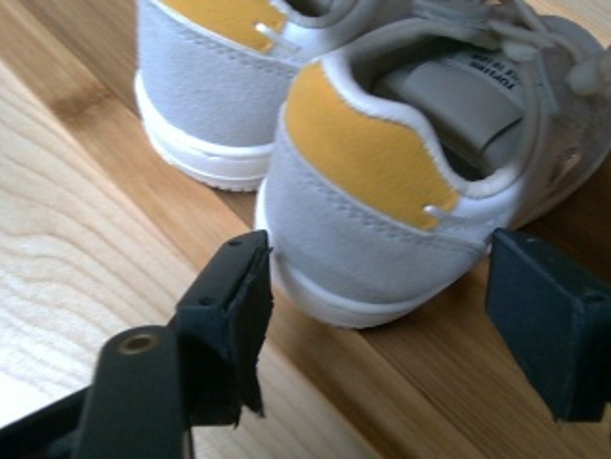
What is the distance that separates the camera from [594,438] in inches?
4.18

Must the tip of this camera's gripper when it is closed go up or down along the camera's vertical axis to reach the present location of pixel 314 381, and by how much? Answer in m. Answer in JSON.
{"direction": "down", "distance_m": 0.036}

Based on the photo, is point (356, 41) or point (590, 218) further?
point (590, 218)

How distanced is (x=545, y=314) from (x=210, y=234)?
0.098 meters

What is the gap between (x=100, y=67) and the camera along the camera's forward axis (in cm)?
17.0

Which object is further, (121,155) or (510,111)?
(121,155)

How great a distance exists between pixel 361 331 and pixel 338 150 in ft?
0.217

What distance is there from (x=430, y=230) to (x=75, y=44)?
0.165m

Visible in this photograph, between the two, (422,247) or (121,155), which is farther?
(121,155)

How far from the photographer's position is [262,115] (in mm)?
115

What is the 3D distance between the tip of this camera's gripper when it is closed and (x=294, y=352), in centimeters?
3.9

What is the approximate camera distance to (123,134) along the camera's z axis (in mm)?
150

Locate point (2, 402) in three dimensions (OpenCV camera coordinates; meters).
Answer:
(-0.080, 0.046, 0.118)

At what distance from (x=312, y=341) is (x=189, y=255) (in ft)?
0.151

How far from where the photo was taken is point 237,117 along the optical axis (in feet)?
0.378

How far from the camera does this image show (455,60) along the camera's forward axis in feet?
0.313

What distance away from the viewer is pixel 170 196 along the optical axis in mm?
140

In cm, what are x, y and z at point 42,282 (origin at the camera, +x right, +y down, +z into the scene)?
(-7.9, 1.6, 13.3)

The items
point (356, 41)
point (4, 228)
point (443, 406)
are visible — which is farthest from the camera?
point (4, 228)

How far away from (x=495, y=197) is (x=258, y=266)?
0.049 meters

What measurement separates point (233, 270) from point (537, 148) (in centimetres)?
6.4

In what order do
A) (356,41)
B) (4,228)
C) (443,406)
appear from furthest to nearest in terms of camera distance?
(4,228), (443,406), (356,41)

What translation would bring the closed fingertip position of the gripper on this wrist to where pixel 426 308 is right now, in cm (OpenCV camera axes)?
(2.1, 1.8, 2.3)

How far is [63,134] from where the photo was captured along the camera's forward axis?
15.9cm

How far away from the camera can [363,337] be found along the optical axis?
0.419ft

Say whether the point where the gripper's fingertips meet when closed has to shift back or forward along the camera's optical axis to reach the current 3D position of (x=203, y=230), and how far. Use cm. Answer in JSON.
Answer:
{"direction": "forward", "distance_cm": 2.5}

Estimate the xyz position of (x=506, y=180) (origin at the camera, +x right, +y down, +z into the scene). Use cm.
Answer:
(3.9, -0.9, 7.7)
